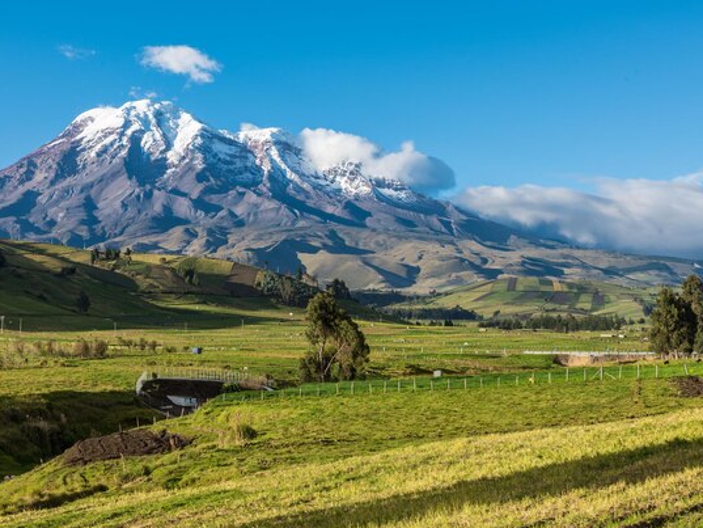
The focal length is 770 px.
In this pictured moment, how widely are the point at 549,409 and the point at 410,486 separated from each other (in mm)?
36032

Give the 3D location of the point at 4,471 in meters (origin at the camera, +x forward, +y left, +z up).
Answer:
(63.12, 28.08, -16.76)

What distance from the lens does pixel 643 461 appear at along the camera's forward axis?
101ft

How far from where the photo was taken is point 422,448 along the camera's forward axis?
44.1 m

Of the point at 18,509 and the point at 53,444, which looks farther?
the point at 53,444

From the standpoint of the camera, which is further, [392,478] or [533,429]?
[533,429]

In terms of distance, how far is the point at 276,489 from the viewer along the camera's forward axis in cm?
3463

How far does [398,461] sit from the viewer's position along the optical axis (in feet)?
128

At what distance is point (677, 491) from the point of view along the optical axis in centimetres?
2277

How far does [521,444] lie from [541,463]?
652cm

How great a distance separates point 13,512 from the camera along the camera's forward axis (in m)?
42.1

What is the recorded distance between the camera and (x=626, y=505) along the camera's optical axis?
71.6ft

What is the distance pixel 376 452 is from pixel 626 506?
2614 centimetres

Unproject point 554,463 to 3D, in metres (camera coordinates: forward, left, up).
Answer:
(33.73, -8.89, -8.73)

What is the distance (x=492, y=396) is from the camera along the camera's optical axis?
75086 mm

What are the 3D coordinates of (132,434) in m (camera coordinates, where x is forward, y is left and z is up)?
(63.75, 17.92, -13.97)

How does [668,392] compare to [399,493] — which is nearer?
[399,493]

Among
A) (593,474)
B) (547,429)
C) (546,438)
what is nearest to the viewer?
(593,474)

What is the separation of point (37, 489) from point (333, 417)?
85.7 feet

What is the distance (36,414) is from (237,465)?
129 ft

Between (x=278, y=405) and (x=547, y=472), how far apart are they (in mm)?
46568

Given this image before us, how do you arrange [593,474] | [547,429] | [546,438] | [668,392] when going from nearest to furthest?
[593,474] < [546,438] < [547,429] < [668,392]

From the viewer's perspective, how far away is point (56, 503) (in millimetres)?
43844
